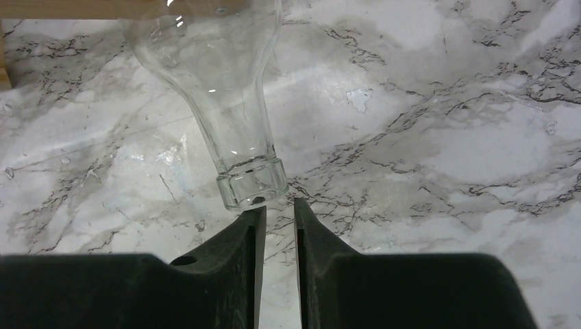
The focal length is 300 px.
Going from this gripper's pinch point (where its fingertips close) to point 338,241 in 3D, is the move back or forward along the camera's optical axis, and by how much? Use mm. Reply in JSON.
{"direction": "back", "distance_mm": 59}

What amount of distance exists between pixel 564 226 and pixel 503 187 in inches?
2.02

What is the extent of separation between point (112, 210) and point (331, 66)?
179 mm

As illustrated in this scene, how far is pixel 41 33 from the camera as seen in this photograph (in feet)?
0.618

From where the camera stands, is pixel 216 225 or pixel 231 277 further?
pixel 216 225

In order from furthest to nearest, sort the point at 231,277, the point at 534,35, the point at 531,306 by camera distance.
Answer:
the point at 531,306
the point at 534,35
the point at 231,277

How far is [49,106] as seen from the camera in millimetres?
196

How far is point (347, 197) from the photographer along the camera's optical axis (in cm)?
20.0

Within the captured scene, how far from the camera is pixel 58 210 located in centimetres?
20.8

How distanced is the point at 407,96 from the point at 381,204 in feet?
0.236

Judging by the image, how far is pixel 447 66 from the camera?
185 mm

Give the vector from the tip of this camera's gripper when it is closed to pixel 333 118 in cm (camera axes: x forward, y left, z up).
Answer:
(4.3, -3.2, 4.9)

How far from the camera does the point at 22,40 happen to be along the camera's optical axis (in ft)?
0.620

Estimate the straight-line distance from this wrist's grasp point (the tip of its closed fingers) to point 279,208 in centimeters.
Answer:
5.5

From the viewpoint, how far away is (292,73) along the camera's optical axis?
188 mm

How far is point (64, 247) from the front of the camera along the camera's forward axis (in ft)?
0.696

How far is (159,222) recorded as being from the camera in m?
0.207

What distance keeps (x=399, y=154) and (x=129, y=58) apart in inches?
7.31

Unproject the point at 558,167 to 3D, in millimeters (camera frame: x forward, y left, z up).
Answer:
(193, -175, -1)

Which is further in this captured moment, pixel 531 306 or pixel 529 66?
pixel 531 306

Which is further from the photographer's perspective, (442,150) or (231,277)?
(442,150)

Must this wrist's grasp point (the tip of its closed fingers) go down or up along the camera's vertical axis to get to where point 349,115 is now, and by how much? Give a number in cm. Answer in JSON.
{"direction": "up", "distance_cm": 5.2}

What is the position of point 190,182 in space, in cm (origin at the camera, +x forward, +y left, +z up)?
(20.2, 6.9, -1.1)

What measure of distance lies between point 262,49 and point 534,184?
7.81 inches

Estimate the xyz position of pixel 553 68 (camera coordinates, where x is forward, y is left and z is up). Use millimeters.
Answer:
(183, -163, 61)

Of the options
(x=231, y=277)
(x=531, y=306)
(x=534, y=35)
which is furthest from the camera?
(x=531, y=306)

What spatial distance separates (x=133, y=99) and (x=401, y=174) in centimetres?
18.3
